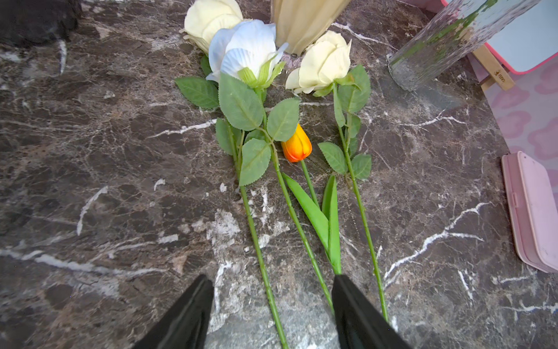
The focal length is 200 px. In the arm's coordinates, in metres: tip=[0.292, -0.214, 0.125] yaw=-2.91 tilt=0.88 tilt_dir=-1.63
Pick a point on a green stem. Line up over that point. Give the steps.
Green stem: pixel (305, 170)
Going straight down, the gripper lands at: (235, 268)
Error right in the picture ≈ 0.073 m
Error up in the picture ≈ 0.100 m
Picture right, in the arm's axes = (cos(yaw), sin(yaw)) = (cos(-2.91), sin(-2.91)) = (-0.973, -0.230)
Picture up, in the arm's axes = (-sin(yaw), cos(yaw)) = (0.230, -0.973)
Move = error right × picture right + error up × picture up = 0.073 × (-0.973, -0.230) + 0.100 × (0.230, -0.973) = (-0.048, -0.114) m
Target = tip + move = (0.292, -0.214) + (-0.048, -0.114) = (0.244, -0.328) m
Length of the move = √((-0.048)² + (-0.114)²) = 0.124 m
Lined up already (within 0.02 m)? 0.124 ≥ 0.02, so no
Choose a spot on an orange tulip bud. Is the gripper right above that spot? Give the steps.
Orange tulip bud: pixel (297, 147)
Going straight down, the gripper lands at: (235, 268)
Error right in the picture ≈ 0.056 m
Error up in the picture ≈ 0.118 m
Picture right, in the arm's axes = (cos(yaw), sin(yaw)) = (cos(-2.91), sin(-2.91)) = (-0.973, -0.230)
Picture up, in the arm's axes = (-sin(yaw), cos(yaw)) = (0.230, -0.973)
Move = error right × picture right + error up × picture up = 0.056 × (-0.973, -0.230) + 0.118 × (0.230, -0.973) = (-0.027, -0.128) m
Target = tip + move = (0.292, -0.214) + (-0.027, -0.128) = (0.265, -0.342) m
Length of the move = √((-0.027)² + (-0.128)²) = 0.131 m
Lined up (within 0.02 m)? 0.131 ≥ 0.02, so no
